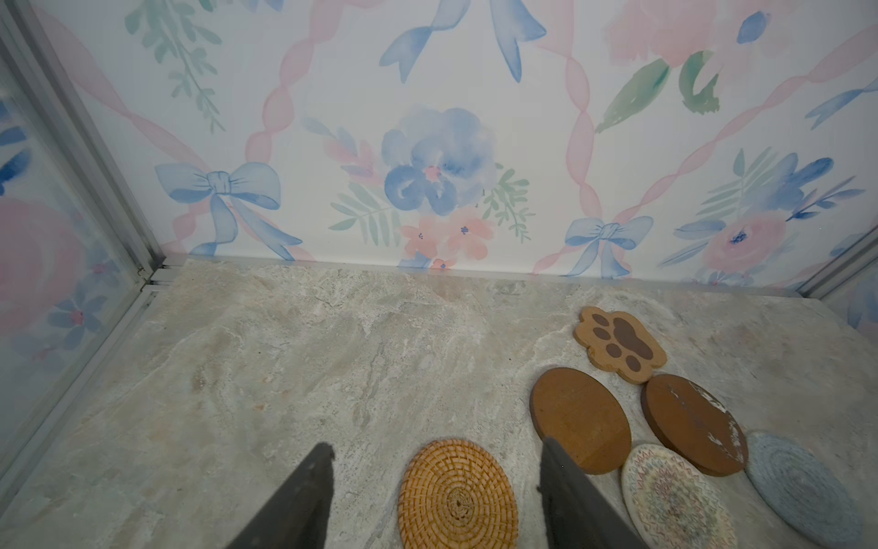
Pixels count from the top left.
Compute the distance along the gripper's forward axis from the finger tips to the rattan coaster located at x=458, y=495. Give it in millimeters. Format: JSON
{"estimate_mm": 105}
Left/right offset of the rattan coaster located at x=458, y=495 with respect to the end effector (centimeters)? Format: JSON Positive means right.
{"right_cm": 2.6}
